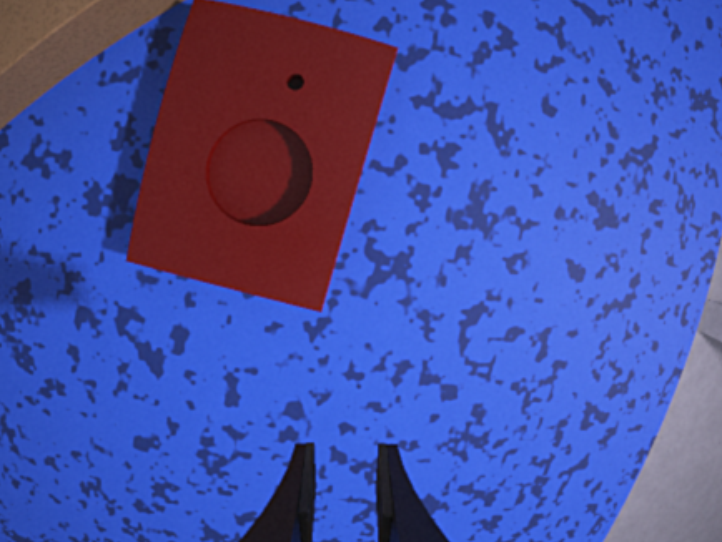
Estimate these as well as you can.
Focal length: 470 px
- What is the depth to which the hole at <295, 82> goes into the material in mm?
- 10mm
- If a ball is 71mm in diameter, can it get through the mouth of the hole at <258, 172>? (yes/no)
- no
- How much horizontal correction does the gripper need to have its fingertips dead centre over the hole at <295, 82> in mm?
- 93mm
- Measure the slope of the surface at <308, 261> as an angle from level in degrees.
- 0°
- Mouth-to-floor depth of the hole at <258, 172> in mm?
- 7mm
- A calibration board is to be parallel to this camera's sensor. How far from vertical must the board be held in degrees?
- 76°
